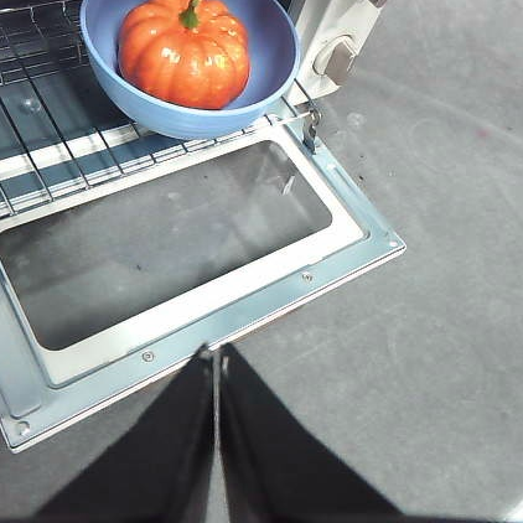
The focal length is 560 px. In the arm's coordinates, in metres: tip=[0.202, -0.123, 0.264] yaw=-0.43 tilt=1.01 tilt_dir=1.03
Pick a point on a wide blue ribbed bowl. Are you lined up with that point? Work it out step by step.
Wide blue ribbed bowl: pixel (265, 29)
Spot straight below the gripper: below the image
Gap right in the image ≈ 0.051 m
Gap up in the image ≈ 0.285 m
Image right, in the arm's axes = (cos(yaw), sin(yaw)) = (cos(-0.43), sin(-0.43)) = (0.909, -0.417)
Image up, in the arm's axes = (-sin(yaw), cos(yaw)) = (0.417, 0.909)
Move = gap right * image right + gap up * image up = 0.051 * (0.909, -0.417) + 0.285 * (0.417, 0.909) = (0.165, 0.238) m
New position = tip + move = (0.202, -0.123) + (0.165, 0.238) = (0.367, 0.115) m
Length of the move = sqrt(0.165^2 + 0.238^2) = 0.290 m
Lined up (within 0.02 m)? 0.290 >= 0.02, so no
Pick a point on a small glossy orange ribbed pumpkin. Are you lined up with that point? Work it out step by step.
Small glossy orange ribbed pumpkin: pixel (184, 47)
Spot straight below the gripper: below the image
Gap right in the image ≈ -0.005 m
Gap up in the image ≈ 0.232 m
Image right, in the arm's axes = (cos(yaw), sin(yaw)) = (cos(-0.43), sin(-0.43)) = (0.909, -0.417)
Image up, in the arm's axes = (-sin(yaw), cos(yaw)) = (0.417, 0.909)
Move = gap right * image right + gap up * image up = -0.005 * (0.909, -0.417) + 0.232 * (0.417, 0.909) = (0.092, 0.213) m
New position = tip + move = (0.202, -0.123) + (0.092, 0.213) = (0.294, 0.090) m
Length of the move = sqrt(0.092^2 + 0.213^2) = 0.232 m
Lined up (within 0.02 m)? 0.232 >= 0.02, so no
